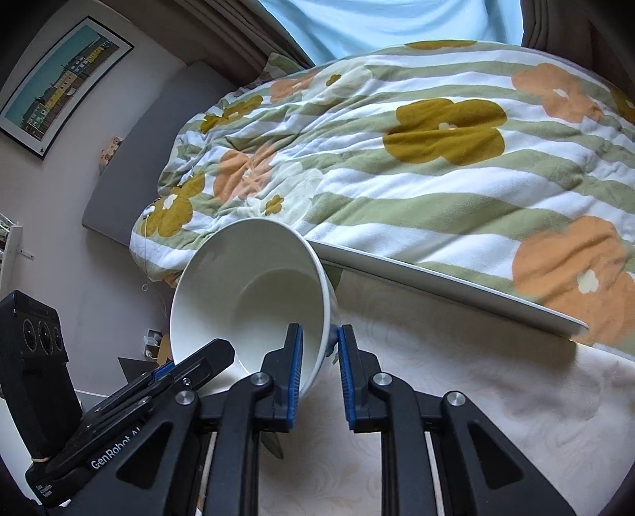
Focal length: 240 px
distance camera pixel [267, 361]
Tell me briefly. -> The depth is 8.9cm.
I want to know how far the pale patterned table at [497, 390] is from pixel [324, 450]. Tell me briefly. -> 13.5cm or so.
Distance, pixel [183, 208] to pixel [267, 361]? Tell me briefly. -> 76.1cm
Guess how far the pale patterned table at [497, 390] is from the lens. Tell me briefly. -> The camera is 11.0cm from the pale patterned table at [497, 390].
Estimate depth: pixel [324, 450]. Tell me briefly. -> Its depth is about 15.3cm.
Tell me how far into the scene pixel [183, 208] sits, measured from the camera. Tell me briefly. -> It's about 68.3cm away.
